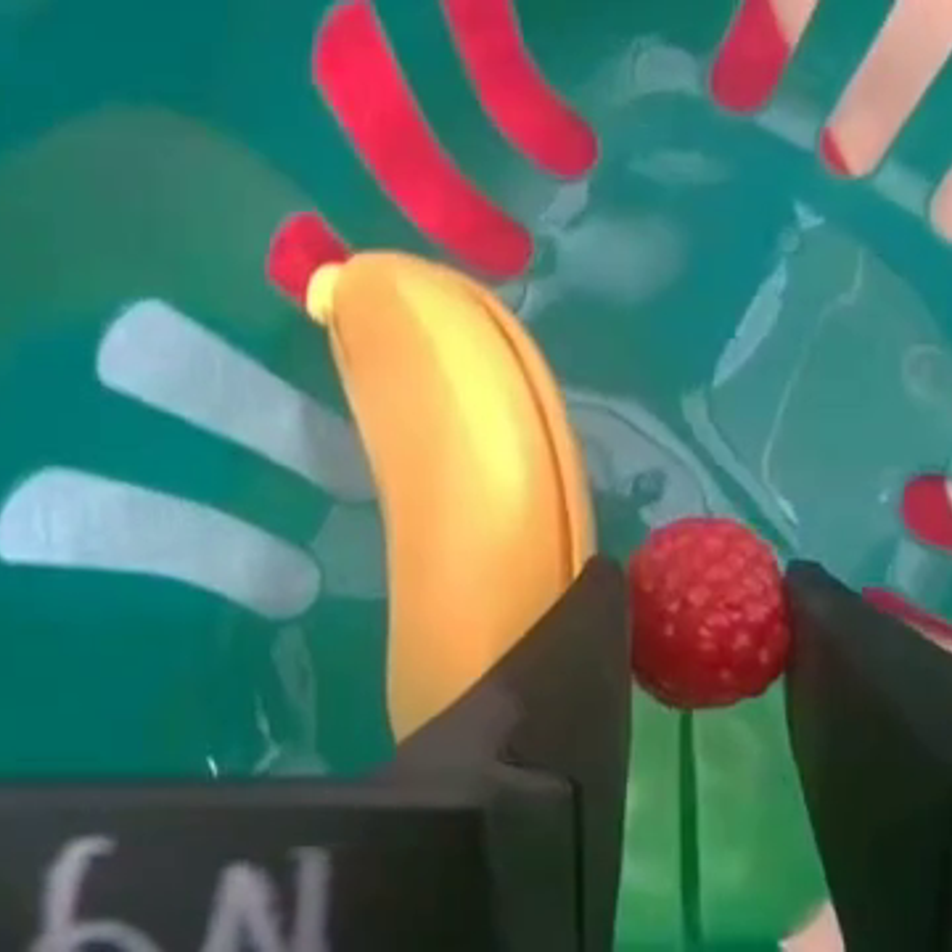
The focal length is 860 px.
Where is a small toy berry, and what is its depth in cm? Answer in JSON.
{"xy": [712, 609], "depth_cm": 9.8}
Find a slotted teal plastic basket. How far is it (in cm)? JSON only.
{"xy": [83, 294], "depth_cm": 10.6}
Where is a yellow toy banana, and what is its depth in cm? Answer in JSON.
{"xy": [445, 477], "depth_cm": 13.0}
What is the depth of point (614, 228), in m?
0.176
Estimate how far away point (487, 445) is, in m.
0.127
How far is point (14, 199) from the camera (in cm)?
9.1
